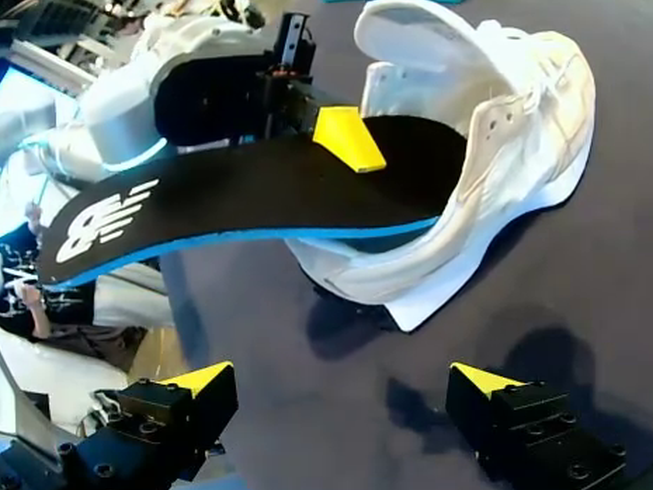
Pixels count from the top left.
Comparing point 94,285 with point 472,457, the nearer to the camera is point 472,457.
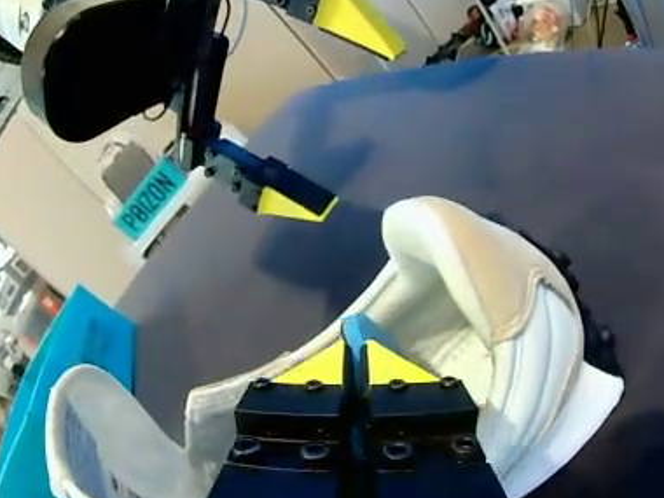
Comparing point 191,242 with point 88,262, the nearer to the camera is point 191,242.
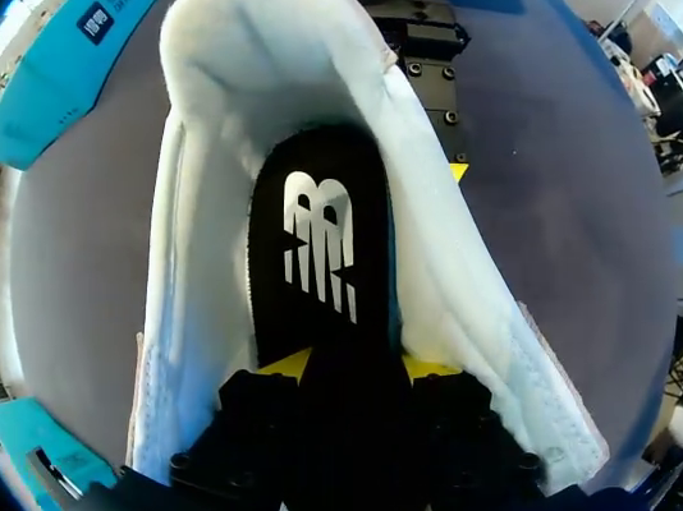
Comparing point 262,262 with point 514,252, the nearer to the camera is point 262,262.
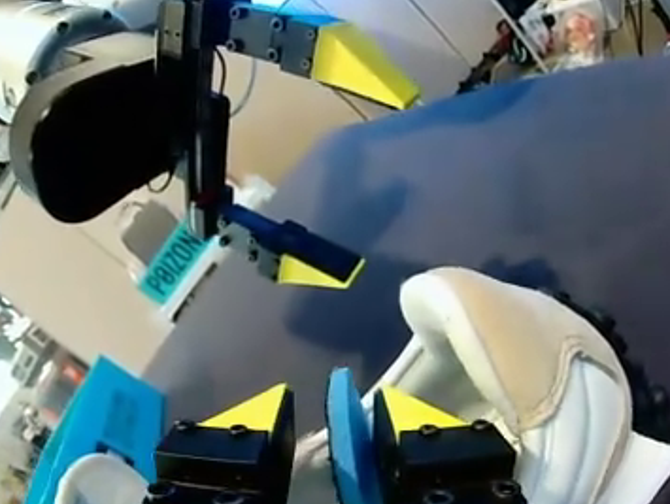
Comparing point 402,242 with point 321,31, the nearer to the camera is point 321,31.
